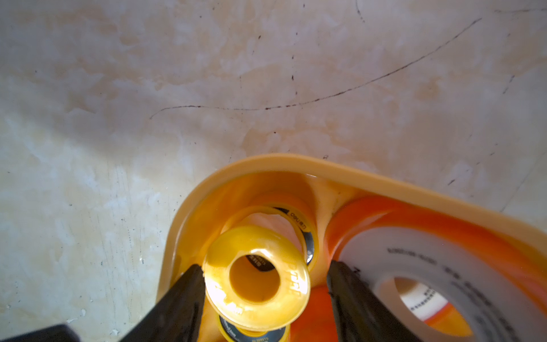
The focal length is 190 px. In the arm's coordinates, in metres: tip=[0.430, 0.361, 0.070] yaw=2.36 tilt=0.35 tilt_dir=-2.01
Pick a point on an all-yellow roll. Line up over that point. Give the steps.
All-yellow roll: at (219, 296)
Spot straight below the gripper: (270, 262)
Offset right in the picture ≈ -0.023 m
Offset up in the picture ≈ -0.007 m
Picture right, in the arm's axes = (cos(yaw), sin(yaw)) = (cos(2.36), sin(2.36)) = (-0.710, 0.704)
Picture up, in the arm's axes = (-sin(yaw), cos(yaw)) = (-0.704, -0.710)
Move = offset right × picture right + offset up × picture up = -0.023 × (-0.710, 0.704) + (-0.007) × (-0.704, -0.710) = (0.021, -0.011) m
Target = tip + move = (0.430, 0.361) + (0.021, -0.011) = (0.451, 0.350) m
Length of the move = √(0.021² + (-0.011)²) = 0.024 m
Lined up before moving (within 0.02 m)? 0.024 ≥ 0.02, so no
